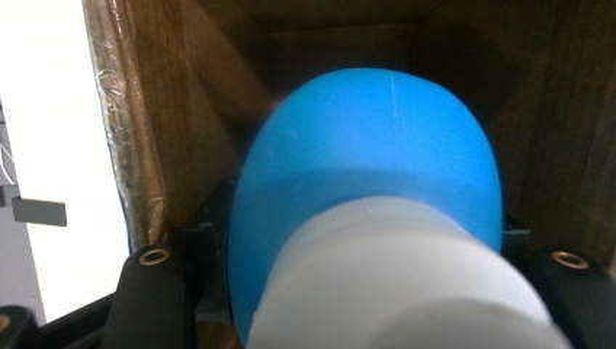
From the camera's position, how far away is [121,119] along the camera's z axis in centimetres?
6.5

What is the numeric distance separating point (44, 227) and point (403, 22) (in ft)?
1.089

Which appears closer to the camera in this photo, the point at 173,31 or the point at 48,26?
the point at 173,31

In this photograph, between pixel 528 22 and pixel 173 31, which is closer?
pixel 173 31

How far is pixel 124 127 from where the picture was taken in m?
0.065

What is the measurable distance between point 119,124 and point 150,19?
2.3cm

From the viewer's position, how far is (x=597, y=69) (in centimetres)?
7.4

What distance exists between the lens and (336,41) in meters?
0.212

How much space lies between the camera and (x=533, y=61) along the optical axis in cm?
9.4

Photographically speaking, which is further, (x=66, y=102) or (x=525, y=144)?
(x=66, y=102)

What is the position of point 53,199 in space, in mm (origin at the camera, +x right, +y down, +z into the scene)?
(-217, 21, 265)

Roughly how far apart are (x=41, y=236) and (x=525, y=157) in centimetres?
35.5

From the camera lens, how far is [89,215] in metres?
0.267

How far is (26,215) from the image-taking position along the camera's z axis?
26.9 centimetres

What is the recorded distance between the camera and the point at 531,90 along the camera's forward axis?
0.095 m

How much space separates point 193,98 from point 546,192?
0.097m

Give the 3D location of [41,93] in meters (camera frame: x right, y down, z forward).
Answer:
(-0.207, -0.063, 0.243)

